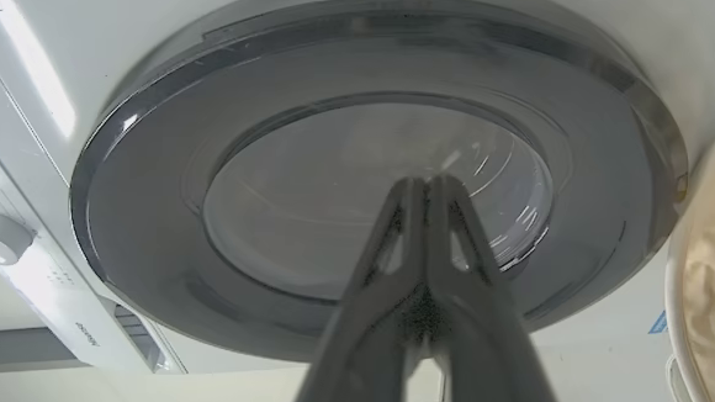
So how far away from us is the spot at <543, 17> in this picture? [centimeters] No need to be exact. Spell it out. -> Thirty-four centimetres
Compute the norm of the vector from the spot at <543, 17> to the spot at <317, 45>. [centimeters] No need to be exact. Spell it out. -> Thirteen centimetres
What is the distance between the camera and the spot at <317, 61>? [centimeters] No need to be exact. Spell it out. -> Thirty-five centimetres
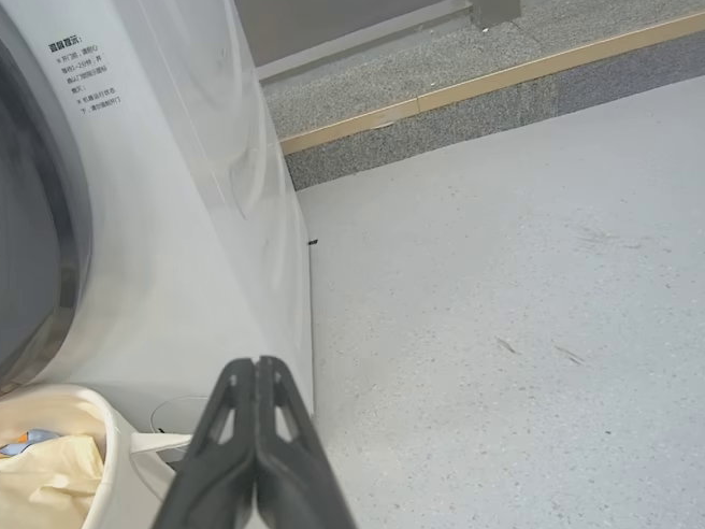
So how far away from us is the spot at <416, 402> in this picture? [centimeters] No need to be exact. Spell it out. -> Sixty-four centimetres
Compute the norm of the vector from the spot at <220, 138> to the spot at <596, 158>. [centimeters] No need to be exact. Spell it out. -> Seventy-one centimetres
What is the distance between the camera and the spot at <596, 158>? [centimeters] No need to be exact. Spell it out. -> Ninety-seven centimetres
